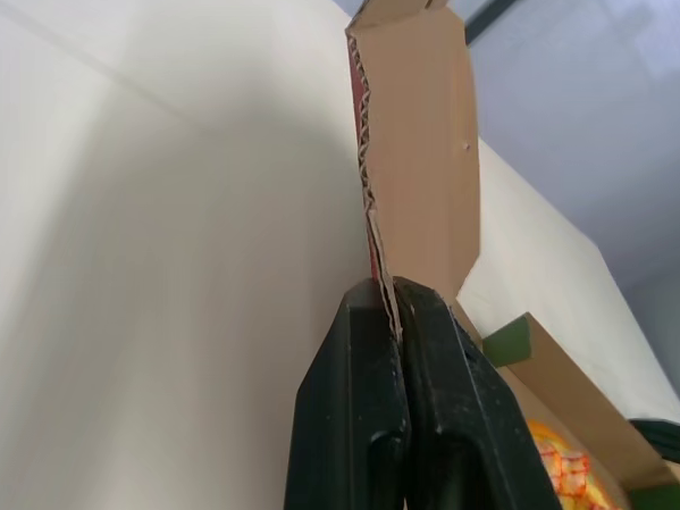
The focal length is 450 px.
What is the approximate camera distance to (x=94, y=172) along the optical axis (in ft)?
0.653

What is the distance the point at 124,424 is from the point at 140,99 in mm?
173

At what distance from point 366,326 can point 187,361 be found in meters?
0.129

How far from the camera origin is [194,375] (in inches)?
6.95

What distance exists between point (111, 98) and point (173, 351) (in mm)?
141

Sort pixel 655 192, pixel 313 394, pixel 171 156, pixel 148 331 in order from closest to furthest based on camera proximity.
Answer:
pixel 313 394, pixel 148 331, pixel 171 156, pixel 655 192

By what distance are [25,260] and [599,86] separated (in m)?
0.923

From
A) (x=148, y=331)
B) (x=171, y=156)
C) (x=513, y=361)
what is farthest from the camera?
(x=513, y=361)

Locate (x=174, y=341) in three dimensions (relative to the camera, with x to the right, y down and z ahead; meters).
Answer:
(-0.066, 0.034, 0.178)

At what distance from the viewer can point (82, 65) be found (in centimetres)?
22.5

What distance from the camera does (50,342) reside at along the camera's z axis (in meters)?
0.150

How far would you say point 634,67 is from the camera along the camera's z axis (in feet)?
2.560

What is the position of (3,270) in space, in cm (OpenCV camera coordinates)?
(-11.6, 0.5, 15.3)

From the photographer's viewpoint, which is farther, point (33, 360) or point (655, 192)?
point (655, 192)

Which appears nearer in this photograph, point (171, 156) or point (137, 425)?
point (137, 425)

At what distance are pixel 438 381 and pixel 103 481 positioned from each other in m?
0.127

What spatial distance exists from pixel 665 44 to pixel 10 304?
39.28 inches

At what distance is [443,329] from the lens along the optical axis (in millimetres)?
71

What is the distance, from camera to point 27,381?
0.140m

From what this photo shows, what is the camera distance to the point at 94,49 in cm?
23.7

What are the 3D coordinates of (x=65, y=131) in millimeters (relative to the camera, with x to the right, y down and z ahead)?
(-123, -55, 197)

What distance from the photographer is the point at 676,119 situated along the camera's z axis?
818 mm

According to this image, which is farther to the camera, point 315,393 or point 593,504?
point 593,504
